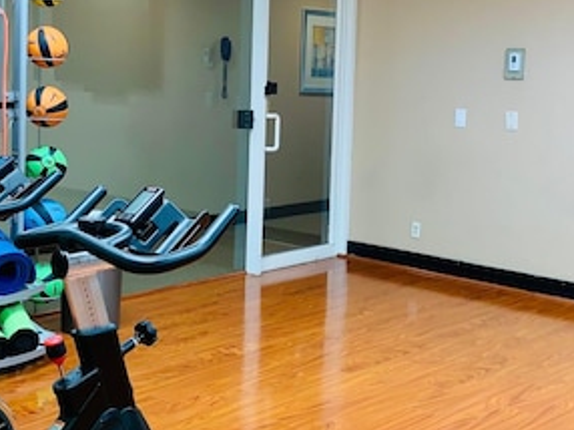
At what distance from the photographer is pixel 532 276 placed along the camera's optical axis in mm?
6428

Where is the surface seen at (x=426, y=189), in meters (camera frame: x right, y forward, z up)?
(1.02, 6.95, 0.19)

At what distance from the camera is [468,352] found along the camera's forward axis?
5084 mm

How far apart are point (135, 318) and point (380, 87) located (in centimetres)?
271

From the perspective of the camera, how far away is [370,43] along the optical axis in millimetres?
7165

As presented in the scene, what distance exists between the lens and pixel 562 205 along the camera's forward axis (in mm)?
6222

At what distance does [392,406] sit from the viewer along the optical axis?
426 centimetres

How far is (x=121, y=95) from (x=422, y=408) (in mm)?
2758

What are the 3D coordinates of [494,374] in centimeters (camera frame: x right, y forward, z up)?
(102, 474, -78)

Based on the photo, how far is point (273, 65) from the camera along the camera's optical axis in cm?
681

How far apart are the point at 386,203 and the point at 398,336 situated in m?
2.01

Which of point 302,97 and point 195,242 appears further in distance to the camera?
point 302,97

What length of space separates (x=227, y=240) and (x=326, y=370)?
7.61 feet

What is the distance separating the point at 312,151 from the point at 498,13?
176cm

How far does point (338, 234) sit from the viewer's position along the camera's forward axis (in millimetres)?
7447

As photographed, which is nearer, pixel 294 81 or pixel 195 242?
pixel 195 242

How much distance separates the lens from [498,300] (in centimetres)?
623

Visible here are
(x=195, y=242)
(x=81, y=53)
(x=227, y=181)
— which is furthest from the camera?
(x=227, y=181)

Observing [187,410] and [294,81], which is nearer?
[187,410]

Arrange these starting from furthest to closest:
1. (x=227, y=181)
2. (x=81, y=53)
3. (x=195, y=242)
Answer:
(x=227, y=181), (x=81, y=53), (x=195, y=242)

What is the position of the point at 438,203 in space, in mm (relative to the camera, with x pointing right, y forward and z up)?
(1097, 6884, 82)

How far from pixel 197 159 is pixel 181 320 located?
1.30m

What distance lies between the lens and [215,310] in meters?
5.78
